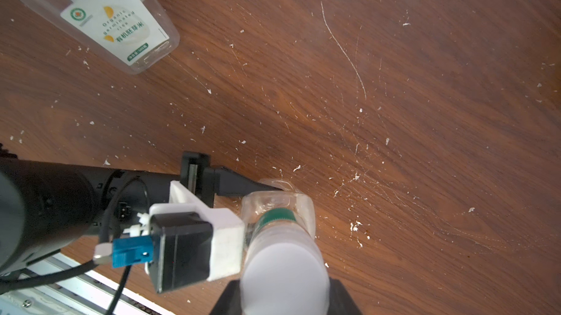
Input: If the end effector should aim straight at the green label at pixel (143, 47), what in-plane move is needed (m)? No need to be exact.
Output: 0.16 meters left / 0.10 meters up
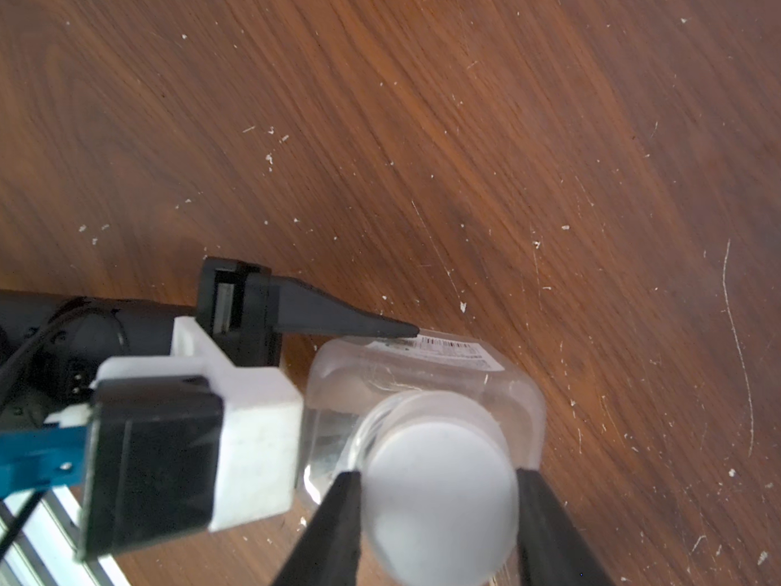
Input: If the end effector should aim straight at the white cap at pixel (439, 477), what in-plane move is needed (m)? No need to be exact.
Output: 0.00 meters right / 0.01 meters up
